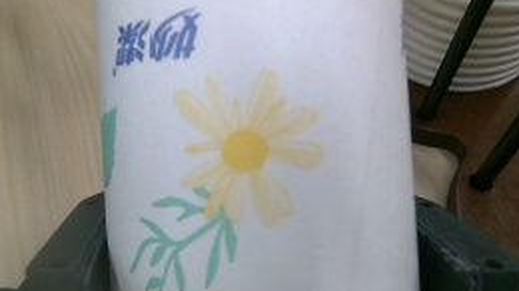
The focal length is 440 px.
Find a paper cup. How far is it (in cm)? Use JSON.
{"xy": [254, 120], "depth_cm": 5.2}
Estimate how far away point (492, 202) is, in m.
0.166
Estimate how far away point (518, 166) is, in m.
0.171
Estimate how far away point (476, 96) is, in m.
0.190
